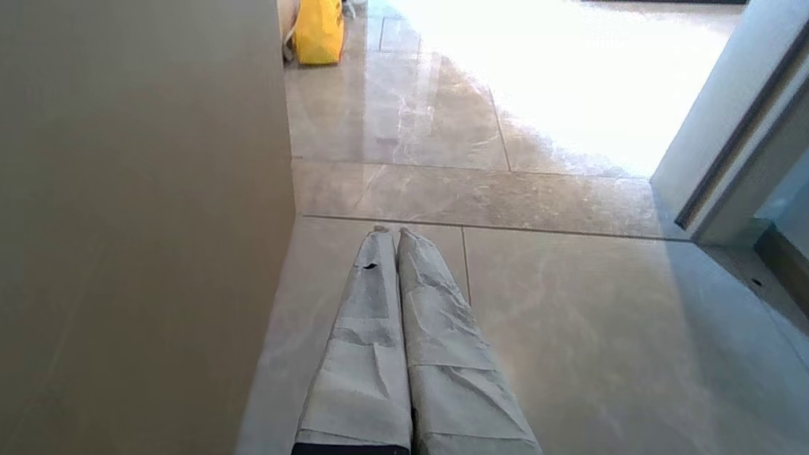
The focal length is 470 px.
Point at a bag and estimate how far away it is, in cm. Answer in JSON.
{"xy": [318, 26], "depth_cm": 167.4}
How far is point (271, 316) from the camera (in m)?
0.943
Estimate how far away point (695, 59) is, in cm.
188.9
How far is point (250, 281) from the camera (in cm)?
77.8
